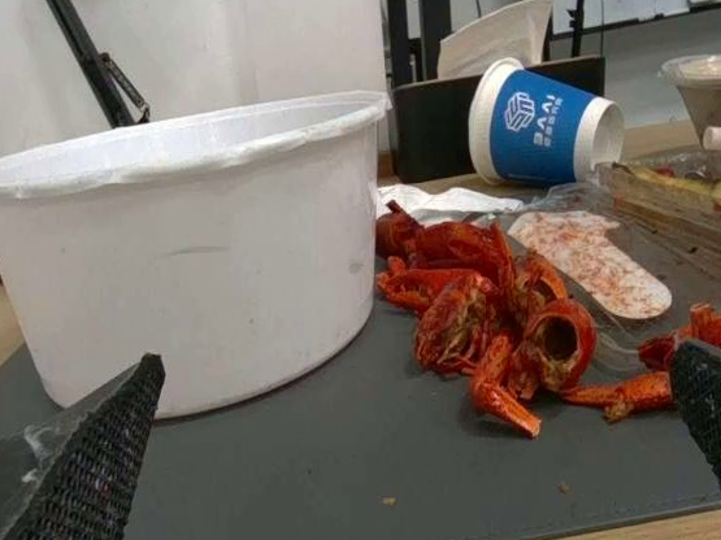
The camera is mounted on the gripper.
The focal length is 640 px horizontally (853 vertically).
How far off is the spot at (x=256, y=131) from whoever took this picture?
440 millimeters

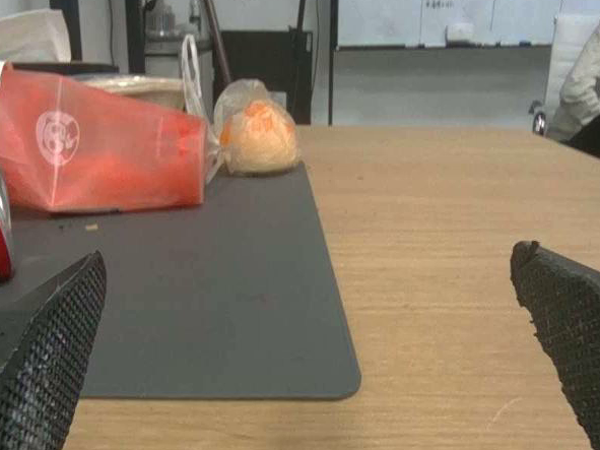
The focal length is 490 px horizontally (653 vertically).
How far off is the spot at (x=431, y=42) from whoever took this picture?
2697 millimeters

